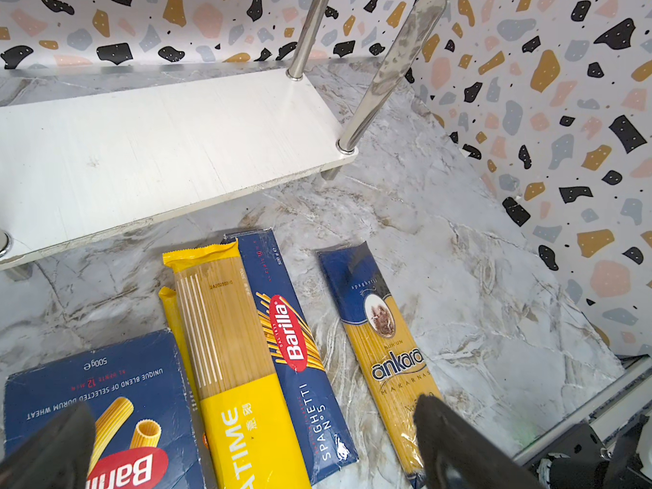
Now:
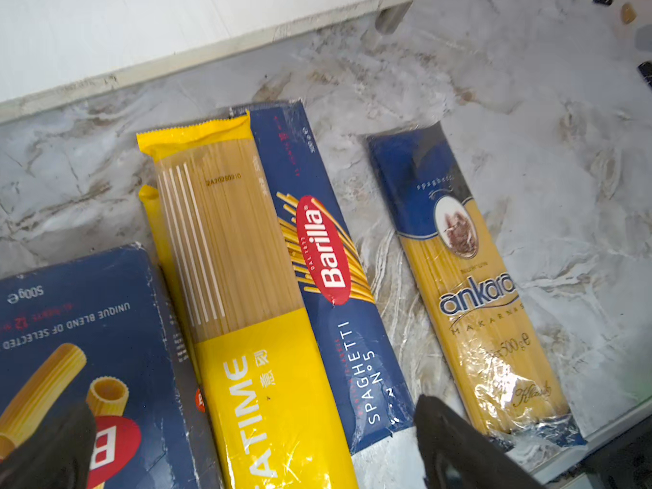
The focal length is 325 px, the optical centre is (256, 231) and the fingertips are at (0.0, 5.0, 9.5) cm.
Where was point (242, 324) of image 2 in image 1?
[234, 385]
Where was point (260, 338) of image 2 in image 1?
[246, 395]
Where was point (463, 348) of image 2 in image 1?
[390, 405]
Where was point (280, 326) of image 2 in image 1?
[259, 386]
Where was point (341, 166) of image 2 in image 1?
[300, 271]
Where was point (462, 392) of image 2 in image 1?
[392, 440]
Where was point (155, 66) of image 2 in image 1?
[177, 211]
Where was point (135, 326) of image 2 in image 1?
[166, 385]
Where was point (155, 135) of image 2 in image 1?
[175, 254]
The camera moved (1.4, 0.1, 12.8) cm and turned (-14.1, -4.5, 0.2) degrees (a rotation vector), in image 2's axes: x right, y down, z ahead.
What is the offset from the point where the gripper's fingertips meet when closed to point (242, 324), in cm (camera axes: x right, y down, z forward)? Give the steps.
Same point in image 1: (234, 385)
Lens distortion: small, but non-square pixels can throw off triangulation
Depth ≈ 21.8 cm
Right of the camera ≈ -0.9 cm
Down from the camera ≈ 5.8 cm
From the fingertips = (right, down, depth) - fingertips = (-0.9, 5.8, 21.8) - (0.0, 5.0, 9.5) = (-0.9, 0.8, 12.3) cm
Between the fingers? no
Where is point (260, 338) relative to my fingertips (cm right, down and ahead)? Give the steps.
Same point in image 1: (246, 395)
Lens distortion: small, but non-square pixels can throw off triangulation
Depth ≈ 21.6 cm
Right of the camera ≈ 0.3 cm
Down from the camera ≈ 6.7 cm
From the fingertips = (right, down, depth) - fingertips = (0.3, 6.7, 21.6) - (0.0, 5.0, 9.5) = (0.3, 1.7, 12.1) cm
Between the fingers? no
